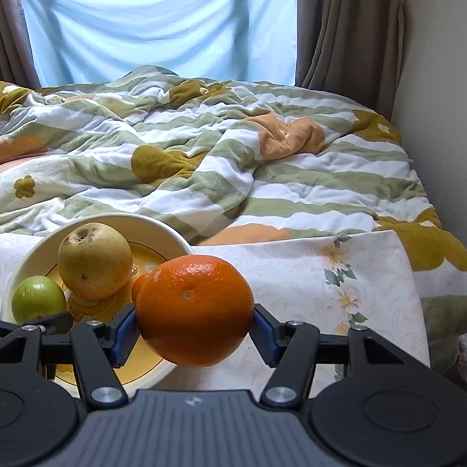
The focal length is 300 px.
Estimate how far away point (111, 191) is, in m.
0.646
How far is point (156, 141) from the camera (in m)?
0.765
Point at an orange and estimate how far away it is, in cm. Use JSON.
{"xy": [193, 303], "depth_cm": 11.1}
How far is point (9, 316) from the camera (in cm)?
22.9
